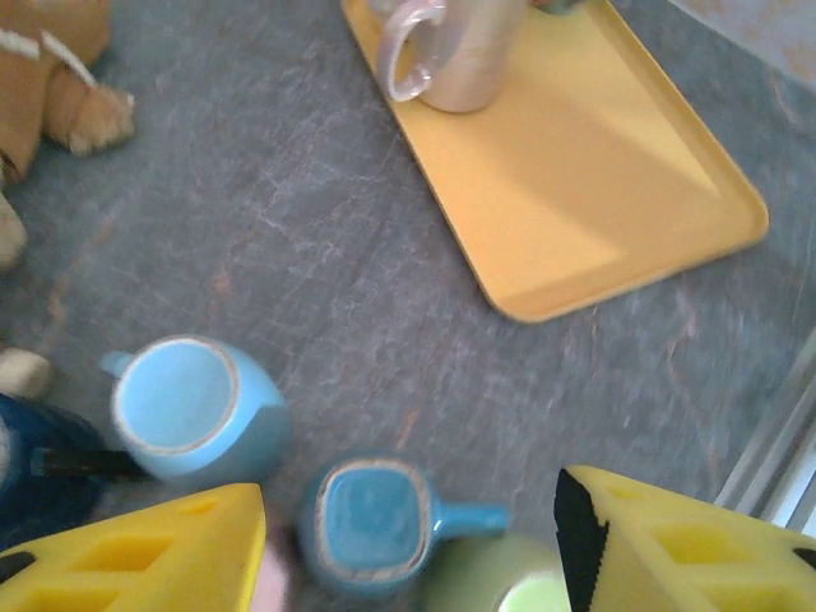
The forward offset of the blue mug seen at column 193, row 413 from the gripper's fingertips along the gripper's pointing direction is 0.12 m.
The sideways correction needed to align the end effector with the blue mug seen at column 193, row 413 is 0.10 m left.
To reach the teal mug seen at column 369, row 523, the hand has to go left.
The depth at the teal mug seen at column 369, row 523 is 0.22 m.
